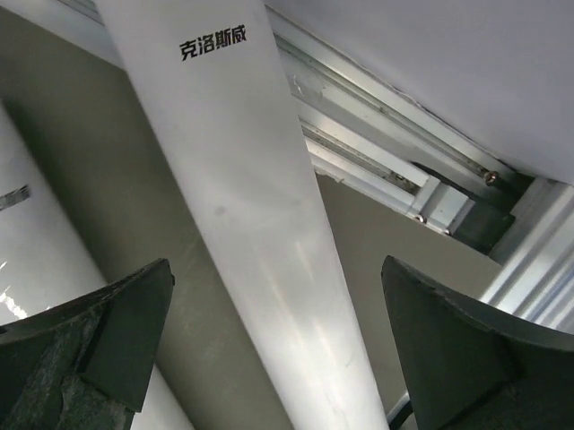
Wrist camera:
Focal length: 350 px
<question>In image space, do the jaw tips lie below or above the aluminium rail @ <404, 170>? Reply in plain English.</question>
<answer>In the photo, the jaw tips are below the aluminium rail @ <404, 170>.</answer>
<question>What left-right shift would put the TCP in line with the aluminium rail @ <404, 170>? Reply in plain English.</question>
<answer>The lateral move that lines the hand up with the aluminium rail @ <404, 170> is 8.7 centimeters right.</answer>
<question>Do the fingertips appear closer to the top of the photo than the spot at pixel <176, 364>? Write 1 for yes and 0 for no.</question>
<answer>1.</answer>
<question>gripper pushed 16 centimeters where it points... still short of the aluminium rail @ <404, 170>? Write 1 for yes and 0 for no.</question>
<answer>0</answer>
